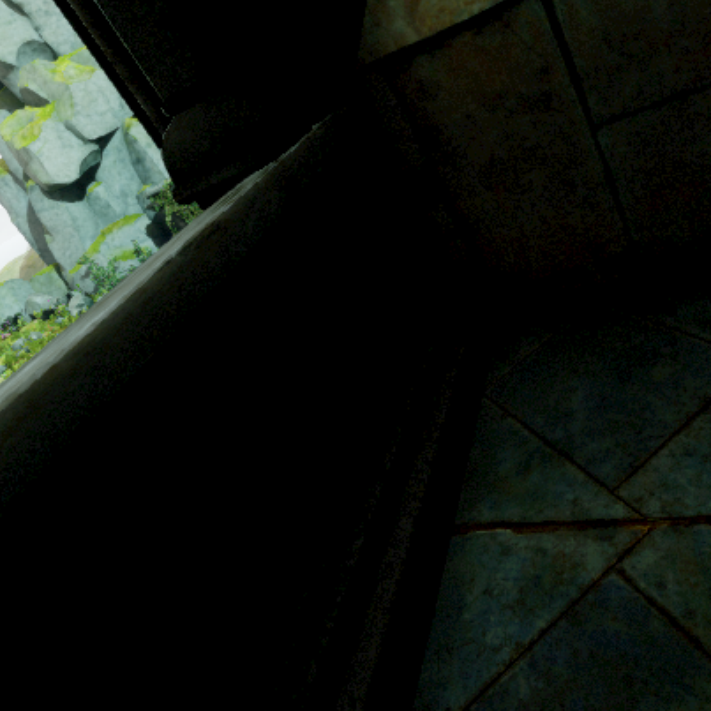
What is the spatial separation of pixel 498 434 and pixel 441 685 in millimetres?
573

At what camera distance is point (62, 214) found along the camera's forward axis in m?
28.6

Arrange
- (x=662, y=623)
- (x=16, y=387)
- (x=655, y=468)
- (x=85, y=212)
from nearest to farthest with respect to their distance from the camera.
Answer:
(x=16, y=387) < (x=662, y=623) < (x=655, y=468) < (x=85, y=212)

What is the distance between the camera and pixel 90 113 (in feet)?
89.9

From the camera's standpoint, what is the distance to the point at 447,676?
1.10 meters

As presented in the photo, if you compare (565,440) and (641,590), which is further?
(565,440)

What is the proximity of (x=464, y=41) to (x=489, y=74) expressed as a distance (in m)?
0.11

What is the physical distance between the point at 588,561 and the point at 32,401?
970 millimetres

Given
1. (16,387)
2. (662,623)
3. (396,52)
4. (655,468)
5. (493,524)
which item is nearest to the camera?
(16,387)

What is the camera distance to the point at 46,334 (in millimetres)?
25512

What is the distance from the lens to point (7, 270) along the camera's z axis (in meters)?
68.0

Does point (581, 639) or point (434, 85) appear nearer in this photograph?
point (581, 639)

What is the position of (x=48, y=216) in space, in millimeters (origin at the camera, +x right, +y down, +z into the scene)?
(-14911, -7089, 28727)

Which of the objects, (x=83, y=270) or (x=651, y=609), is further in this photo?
(x=83, y=270)

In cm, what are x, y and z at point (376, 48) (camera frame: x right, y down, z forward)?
(6, -83, 142)

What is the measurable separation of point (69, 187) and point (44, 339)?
9.29 m

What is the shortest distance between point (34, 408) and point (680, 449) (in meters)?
1.15

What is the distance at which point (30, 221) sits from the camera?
34.3m

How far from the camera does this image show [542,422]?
1.41 metres

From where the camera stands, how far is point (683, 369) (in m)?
1.29

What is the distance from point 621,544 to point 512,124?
1.05m

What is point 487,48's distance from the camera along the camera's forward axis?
1323 mm

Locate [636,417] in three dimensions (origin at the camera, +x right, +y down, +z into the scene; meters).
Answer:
(0.65, 0.14, 1.27)
